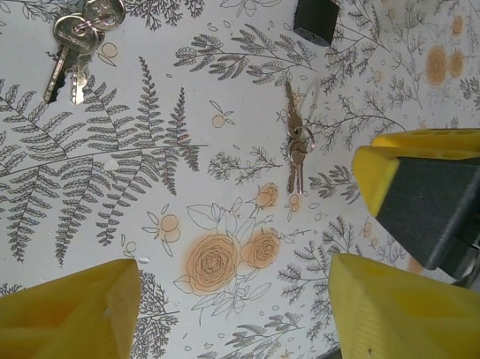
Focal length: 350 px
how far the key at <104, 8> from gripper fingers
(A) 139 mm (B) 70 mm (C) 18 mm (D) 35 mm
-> A
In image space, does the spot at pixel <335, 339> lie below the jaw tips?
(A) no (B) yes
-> B
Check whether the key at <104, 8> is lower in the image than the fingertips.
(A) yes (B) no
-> B
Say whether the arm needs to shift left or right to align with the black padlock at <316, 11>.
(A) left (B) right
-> B
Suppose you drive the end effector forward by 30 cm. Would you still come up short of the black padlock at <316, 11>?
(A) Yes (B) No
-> B
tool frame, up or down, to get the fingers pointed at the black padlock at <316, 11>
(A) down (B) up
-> B
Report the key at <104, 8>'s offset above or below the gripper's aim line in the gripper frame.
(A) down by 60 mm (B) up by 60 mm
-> B
